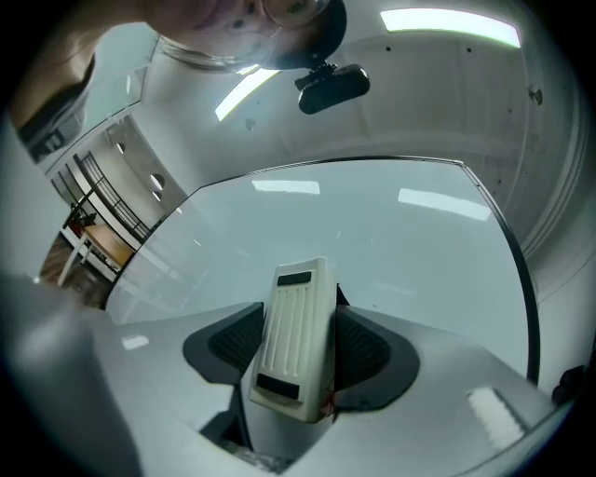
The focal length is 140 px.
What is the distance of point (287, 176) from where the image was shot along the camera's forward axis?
1.234 ft

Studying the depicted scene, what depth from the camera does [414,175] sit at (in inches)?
8.30

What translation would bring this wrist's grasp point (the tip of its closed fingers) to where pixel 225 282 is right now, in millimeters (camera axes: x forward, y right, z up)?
(75, -98, -13)

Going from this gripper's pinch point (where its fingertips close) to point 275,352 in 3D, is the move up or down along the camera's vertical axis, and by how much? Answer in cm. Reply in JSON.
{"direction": "down", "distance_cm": 2.4}

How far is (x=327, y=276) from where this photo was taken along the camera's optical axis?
96mm

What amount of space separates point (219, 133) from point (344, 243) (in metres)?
2.704

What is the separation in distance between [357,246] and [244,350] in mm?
145

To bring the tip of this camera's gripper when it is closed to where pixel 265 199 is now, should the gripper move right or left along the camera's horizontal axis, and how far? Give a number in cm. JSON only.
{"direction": "left", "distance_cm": 7.3}

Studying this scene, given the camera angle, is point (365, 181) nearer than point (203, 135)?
Yes

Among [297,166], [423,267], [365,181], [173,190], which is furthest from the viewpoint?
[173,190]

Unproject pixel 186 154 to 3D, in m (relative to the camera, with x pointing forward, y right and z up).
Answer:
(1.961, -2.090, 1.519)

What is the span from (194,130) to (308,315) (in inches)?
120.31

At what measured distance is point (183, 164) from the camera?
6.764 feet

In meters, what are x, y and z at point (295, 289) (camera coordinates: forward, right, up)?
(0.097, -0.003, -0.038)

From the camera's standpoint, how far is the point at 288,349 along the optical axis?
75 mm

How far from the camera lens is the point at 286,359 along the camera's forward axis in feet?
0.237

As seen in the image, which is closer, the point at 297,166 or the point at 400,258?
the point at 400,258

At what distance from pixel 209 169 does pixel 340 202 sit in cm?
300.1

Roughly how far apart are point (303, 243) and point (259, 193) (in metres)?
0.242

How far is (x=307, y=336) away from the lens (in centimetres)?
7.6

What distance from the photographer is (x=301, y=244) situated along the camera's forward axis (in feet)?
0.613

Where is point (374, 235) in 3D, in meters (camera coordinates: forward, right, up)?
(0.157, 0.090, 0.001)

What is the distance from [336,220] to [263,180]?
0.325 meters

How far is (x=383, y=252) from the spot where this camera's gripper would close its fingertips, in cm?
10.9

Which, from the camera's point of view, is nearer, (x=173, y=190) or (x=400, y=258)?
(x=400, y=258)

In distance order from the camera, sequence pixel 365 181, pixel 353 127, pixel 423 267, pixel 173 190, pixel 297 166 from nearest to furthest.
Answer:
pixel 423 267
pixel 365 181
pixel 297 166
pixel 353 127
pixel 173 190

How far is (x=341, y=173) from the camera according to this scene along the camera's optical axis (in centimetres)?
29.2
